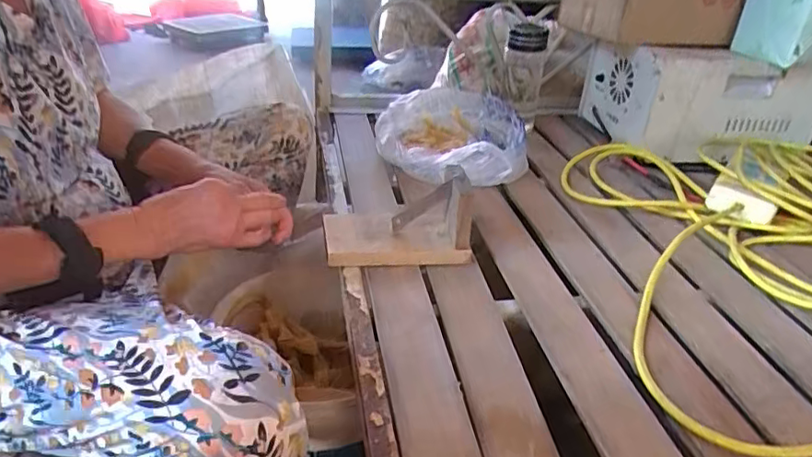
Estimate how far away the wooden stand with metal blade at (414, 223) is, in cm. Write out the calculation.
Endpoints: (322, 217), (471, 217)
Physical span ≈ 16.6 cm
Span in the image = 471 - 322 = 149 px
Focal length ≈ 580 px
Depth = focal length · physical span / span in the image = 580 · 16.6 / 149 = 64.6 cm
